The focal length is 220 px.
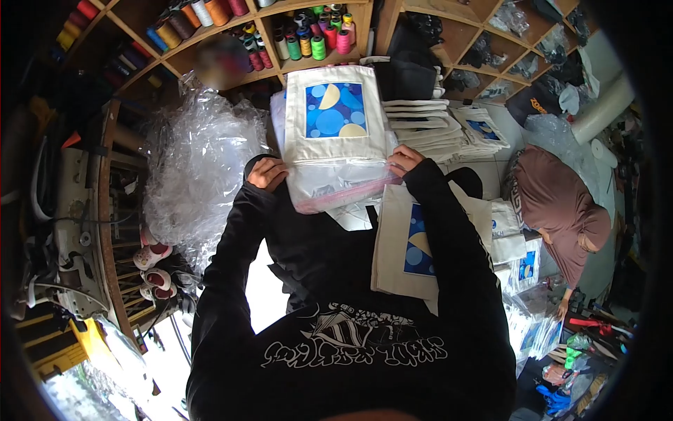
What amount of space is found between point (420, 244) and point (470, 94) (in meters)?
1.17

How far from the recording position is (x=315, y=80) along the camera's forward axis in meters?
0.51

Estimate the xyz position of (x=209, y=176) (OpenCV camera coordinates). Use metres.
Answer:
(-0.419, -0.131, 0.703)

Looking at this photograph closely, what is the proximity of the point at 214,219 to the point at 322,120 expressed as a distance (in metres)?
0.45

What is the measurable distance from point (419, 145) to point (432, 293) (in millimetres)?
565

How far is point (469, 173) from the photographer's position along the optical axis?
1.570 feet

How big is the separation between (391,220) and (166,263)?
3.354 ft

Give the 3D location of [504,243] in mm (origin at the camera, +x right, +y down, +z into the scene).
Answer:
(698, 120, 612)

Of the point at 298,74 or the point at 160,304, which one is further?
the point at 160,304

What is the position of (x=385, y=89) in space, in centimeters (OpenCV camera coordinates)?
(22.2, -44.4, 66.8)

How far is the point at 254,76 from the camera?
0.70 metres

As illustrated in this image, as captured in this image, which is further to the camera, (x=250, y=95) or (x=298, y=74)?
(x=250, y=95)

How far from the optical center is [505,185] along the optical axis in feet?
3.03

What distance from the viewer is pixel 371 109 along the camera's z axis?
1.642 ft

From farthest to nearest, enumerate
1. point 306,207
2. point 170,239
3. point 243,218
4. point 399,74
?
point 170,239
point 399,74
point 306,207
point 243,218

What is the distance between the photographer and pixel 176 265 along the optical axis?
2.819 ft

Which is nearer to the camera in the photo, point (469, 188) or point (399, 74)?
point (469, 188)

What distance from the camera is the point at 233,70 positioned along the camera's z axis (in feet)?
2.17

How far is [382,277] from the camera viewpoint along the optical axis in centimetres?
37.9

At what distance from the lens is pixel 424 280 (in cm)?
40.6

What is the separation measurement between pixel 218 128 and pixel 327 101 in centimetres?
39.1

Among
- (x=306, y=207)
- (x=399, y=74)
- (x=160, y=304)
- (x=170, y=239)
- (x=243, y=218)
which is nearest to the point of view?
(x=243, y=218)

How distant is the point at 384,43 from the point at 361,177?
57.5 centimetres
